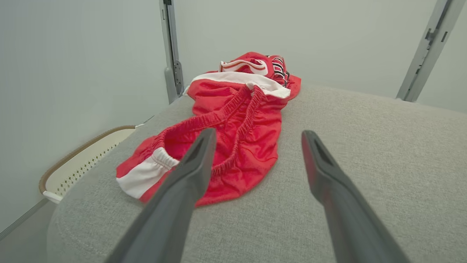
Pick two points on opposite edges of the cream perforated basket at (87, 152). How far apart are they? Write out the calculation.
Actual size ≈ 26.8 cm
Edge pixels: (43, 195), (114, 128)
Size in the image = √((114 − 43)² + (195 − 128)²) = 98 px
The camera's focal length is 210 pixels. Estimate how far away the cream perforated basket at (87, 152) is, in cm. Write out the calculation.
Distance = focal length × actual size / size in the image = 210 × 26.8 / 98 = 57.4 cm
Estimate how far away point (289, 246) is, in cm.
20.5
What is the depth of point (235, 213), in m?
0.226
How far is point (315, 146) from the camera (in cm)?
9.3
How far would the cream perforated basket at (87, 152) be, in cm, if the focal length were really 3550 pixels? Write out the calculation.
Distance = focal length × actual size / size in the image = 3550 × 26.8 / 98 = 970.8 cm
